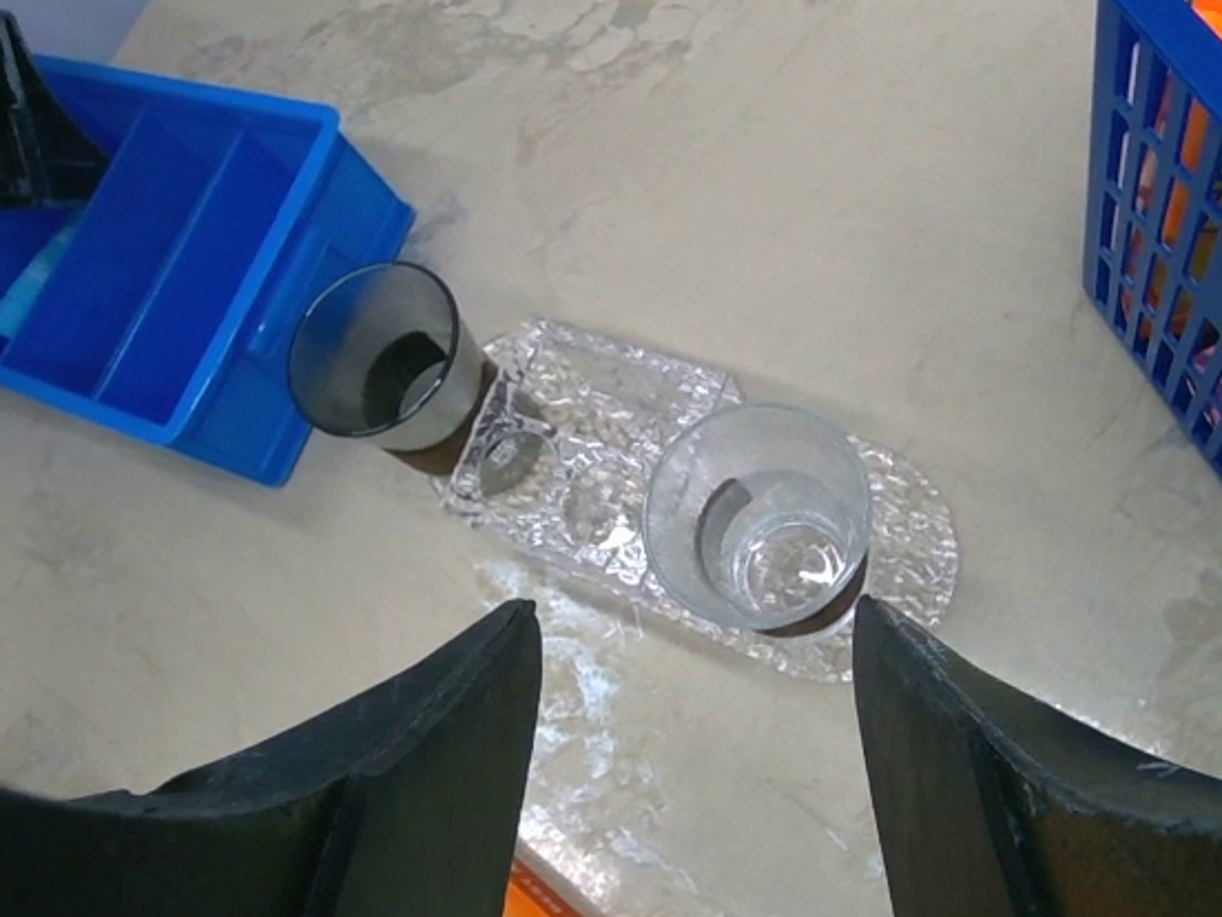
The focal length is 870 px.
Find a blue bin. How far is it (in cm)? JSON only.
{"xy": [233, 204], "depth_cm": 50.3}
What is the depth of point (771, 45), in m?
0.503
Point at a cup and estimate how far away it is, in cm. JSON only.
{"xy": [390, 371], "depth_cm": 42.6}
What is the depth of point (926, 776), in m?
0.100
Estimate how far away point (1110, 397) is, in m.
0.399
